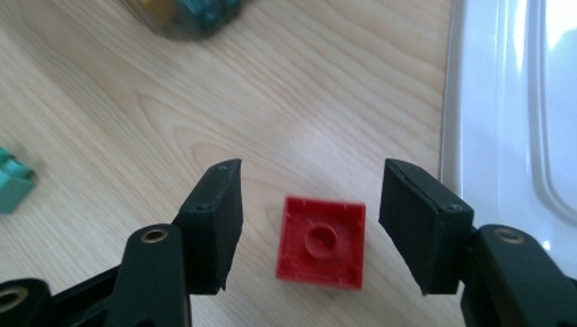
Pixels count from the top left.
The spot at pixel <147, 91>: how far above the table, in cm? 0.0 cm
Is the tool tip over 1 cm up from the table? yes
